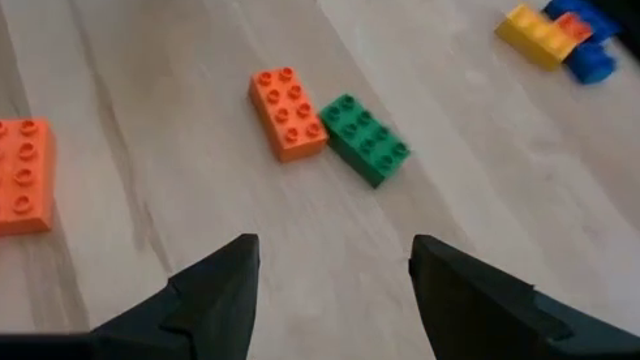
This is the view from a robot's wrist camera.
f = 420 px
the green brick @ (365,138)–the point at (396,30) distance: 5.6 inches
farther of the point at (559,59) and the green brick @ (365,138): the point at (559,59)
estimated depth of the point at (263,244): 10.1 inches
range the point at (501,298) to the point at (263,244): 7.7 inches
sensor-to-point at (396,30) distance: 14.8 inches
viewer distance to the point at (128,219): 9.5 inches
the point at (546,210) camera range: 12.7 inches
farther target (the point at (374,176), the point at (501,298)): the point at (374,176)
